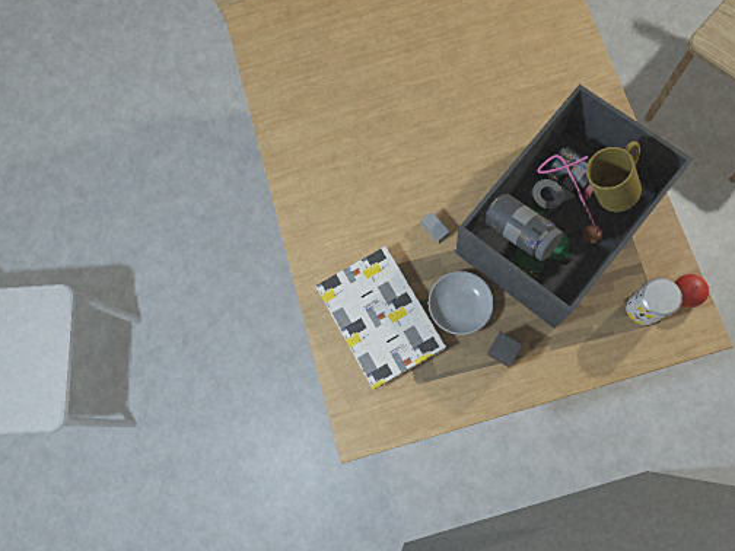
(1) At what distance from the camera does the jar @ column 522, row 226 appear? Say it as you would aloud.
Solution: one hundred thirteen centimetres
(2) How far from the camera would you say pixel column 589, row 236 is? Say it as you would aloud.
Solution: one hundred twenty-seven centimetres
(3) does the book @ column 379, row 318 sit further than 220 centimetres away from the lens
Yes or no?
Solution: no
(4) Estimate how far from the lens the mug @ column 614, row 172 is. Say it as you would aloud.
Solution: one hundred twenty-one centimetres
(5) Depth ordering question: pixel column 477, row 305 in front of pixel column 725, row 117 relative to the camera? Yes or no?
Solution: yes
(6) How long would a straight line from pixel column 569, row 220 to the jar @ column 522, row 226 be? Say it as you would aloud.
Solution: twenty-four centimetres
